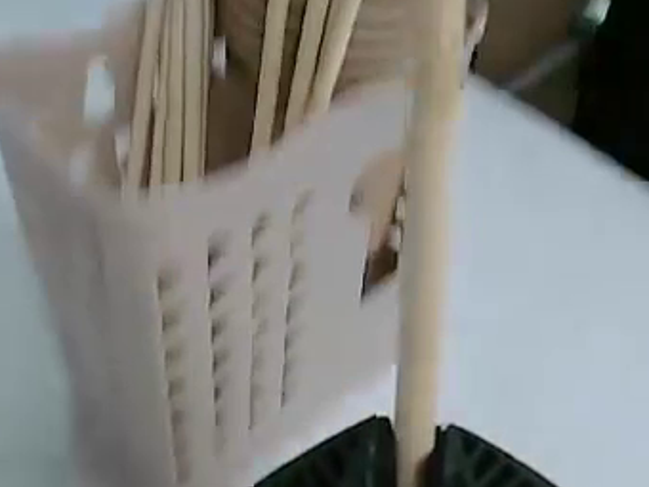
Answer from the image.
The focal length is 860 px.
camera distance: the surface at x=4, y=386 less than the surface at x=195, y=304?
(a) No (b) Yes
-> a
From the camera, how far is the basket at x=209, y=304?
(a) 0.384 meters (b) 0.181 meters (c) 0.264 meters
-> c
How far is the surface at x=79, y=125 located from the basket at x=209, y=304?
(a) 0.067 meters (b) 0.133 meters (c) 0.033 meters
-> a
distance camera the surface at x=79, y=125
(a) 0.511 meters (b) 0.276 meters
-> b
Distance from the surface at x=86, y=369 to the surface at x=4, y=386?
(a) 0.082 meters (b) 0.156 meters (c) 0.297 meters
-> a
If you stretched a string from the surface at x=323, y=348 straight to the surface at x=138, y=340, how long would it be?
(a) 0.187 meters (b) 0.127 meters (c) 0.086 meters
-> c
